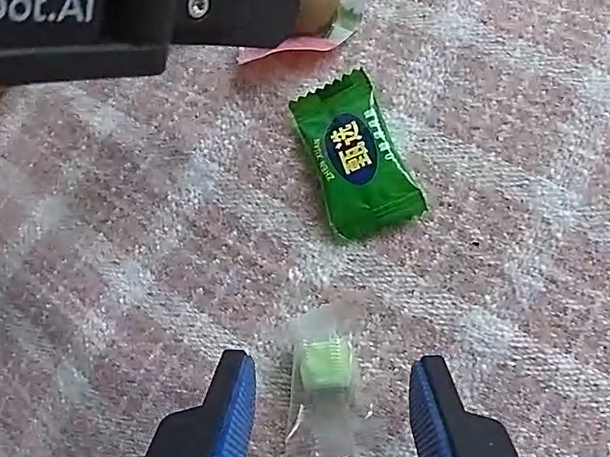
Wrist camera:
> Do you know how wide the green candy seen at <370, 193> is, in metres? Roughly is fine. Use a full sentence.
From the image, the width of the green candy seen at <370, 193> is estimated at 0.02 m.
> Camera distance of the green candy seen at <370, 193>, in metres? Roughly is fine. Use a full sentence.
The green candy seen at <370, 193> is at a depth of 0.15 m.
